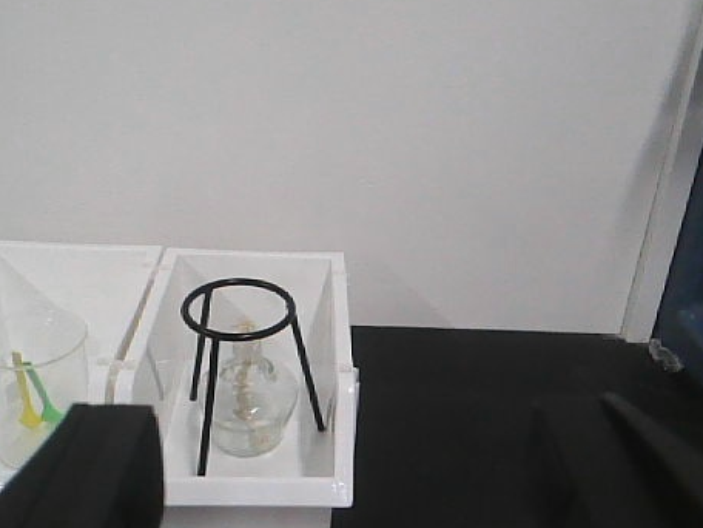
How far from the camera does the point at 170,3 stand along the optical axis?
62.2 centimetres

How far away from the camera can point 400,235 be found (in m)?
0.727

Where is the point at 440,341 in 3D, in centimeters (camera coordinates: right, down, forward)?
(8.7, 7.7, 75.3)

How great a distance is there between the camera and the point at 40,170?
2.256 feet

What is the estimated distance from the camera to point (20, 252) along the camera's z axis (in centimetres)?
65.1

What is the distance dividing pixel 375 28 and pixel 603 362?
0.380 meters

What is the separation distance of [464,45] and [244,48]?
0.613ft

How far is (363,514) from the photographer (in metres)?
0.551

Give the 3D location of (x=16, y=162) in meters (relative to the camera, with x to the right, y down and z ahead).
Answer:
(-0.301, -0.091, 0.683)

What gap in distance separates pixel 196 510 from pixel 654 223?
48.5cm

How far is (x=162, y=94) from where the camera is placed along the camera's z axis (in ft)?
2.155

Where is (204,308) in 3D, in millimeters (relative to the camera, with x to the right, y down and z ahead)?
(-113, 34, 585)

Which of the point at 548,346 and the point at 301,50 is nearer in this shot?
the point at 301,50

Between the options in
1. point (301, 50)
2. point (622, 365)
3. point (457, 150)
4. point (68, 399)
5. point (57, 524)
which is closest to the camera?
point (57, 524)

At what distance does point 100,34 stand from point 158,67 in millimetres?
52

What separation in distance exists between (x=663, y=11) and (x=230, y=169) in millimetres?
394

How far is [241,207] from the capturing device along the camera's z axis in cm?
70.9

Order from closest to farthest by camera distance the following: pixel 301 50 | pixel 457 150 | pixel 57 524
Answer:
pixel 57 524
pixel 301 50
pixel 457 150

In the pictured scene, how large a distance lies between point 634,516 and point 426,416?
57.6 cm

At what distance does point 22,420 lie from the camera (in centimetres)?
57.7

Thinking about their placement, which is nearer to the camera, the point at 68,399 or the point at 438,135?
the point at 68,399

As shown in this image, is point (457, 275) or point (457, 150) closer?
point (457, 150)

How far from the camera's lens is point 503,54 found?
0.649 metres
